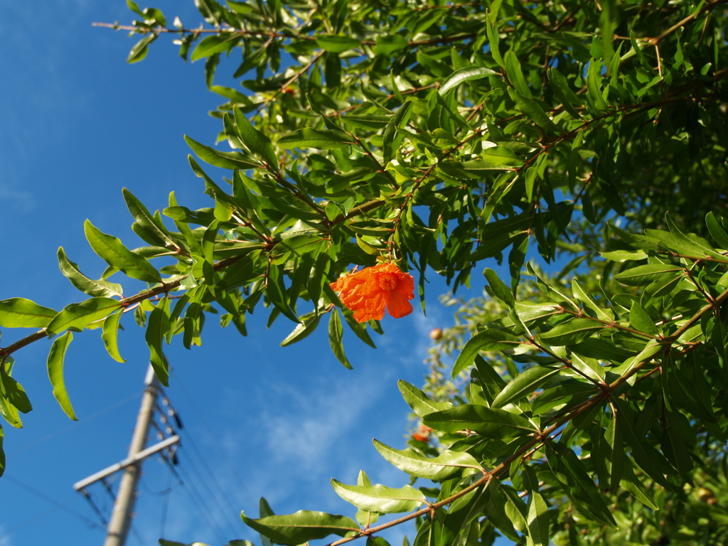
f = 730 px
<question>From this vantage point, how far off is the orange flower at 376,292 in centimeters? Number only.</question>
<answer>45.1</answer>
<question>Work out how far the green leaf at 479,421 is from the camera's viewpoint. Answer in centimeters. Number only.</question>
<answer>39.1</answer>
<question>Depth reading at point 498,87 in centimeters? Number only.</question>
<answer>50.7</answer>
